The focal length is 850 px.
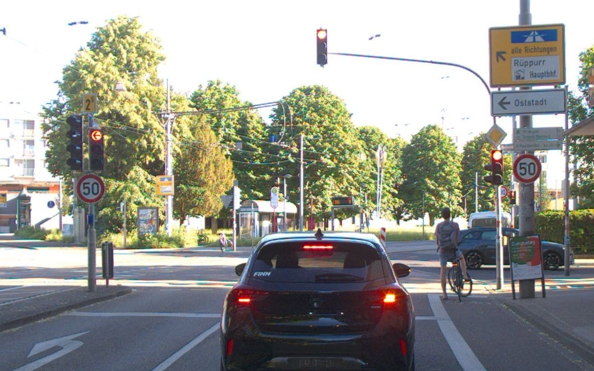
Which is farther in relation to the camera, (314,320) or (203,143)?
(203,143)

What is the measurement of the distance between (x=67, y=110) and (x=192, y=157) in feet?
34.2

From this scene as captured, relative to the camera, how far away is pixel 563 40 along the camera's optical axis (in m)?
17.2

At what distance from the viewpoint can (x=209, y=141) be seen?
64119mm

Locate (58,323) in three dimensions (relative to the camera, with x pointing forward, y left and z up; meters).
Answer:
(13.20, 3.66, -2.02)

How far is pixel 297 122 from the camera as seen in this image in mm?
74535

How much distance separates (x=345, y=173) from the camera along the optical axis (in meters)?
77.2

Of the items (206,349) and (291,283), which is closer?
(291,283)

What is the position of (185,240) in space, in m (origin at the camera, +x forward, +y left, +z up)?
(56.04, 7.26, -3.47)

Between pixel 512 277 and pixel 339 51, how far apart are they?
814 cm

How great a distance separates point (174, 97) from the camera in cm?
6175

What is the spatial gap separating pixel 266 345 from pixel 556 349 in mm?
4851

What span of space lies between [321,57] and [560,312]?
31.5 feet

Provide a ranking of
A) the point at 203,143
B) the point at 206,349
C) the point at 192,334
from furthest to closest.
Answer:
the point at 203,143 → the point at 192,334 → the point at 206,349

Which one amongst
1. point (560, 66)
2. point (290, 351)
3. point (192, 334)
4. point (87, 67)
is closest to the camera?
point (290, 351)

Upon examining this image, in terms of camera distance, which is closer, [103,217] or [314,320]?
[314,320]

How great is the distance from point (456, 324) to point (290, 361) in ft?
22.3

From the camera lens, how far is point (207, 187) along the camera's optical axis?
63.9m

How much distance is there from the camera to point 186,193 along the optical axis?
207 feet

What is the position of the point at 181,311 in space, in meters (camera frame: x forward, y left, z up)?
(14.66, 2.00, -2.08)

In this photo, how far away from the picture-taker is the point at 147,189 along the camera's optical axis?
60.2 meters

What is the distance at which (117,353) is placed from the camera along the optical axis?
10078 mm

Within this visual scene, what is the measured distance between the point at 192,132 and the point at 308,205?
1491cm
